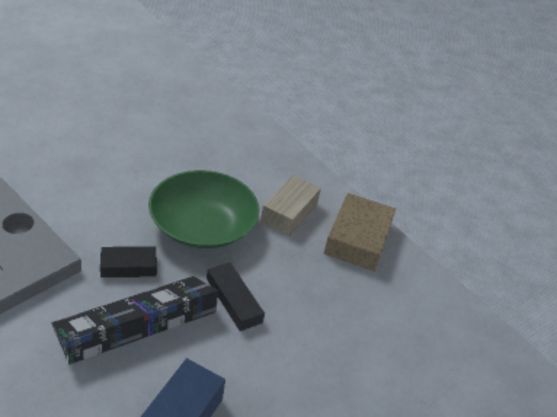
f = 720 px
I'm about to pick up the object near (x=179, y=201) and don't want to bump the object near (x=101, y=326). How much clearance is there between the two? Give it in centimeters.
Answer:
2.9cm.
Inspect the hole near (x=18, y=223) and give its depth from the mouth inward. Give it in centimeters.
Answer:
1.6cm.
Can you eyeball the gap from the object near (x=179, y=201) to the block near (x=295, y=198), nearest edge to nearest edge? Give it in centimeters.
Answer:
0.6cm.
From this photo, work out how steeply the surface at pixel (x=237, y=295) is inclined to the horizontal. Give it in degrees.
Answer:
0 deg.
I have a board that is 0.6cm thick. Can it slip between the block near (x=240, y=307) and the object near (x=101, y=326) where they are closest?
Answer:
Yes.
